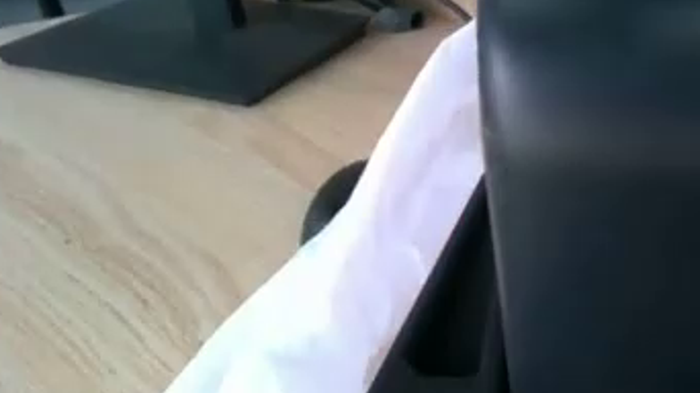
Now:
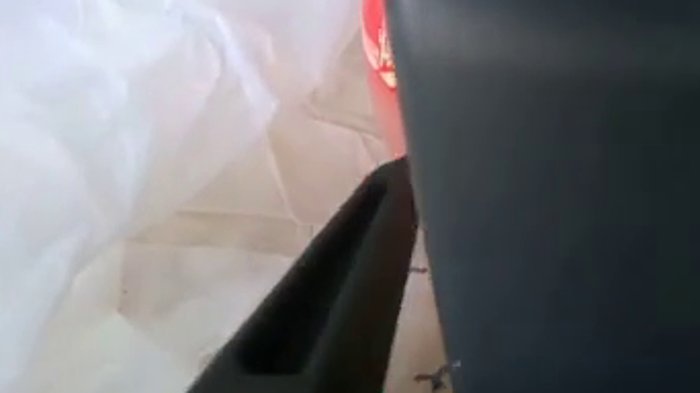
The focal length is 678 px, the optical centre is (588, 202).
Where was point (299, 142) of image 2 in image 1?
hidden
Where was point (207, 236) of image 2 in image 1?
hidden
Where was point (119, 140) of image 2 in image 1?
[383, 310]
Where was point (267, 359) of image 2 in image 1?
on the gripper
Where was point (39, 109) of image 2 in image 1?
[364, 298]
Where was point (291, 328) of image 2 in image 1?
on the gripper
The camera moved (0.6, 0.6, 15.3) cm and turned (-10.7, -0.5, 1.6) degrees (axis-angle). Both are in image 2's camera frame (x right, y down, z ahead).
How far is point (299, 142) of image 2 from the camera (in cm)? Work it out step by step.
In image 1: hidden, so can't triangulate
Depth by eye ≈ 15.6 cm
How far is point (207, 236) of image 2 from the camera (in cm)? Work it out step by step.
In image 1: hidden, so can't triangulate
Depth by eye ≈ 13.9 cm
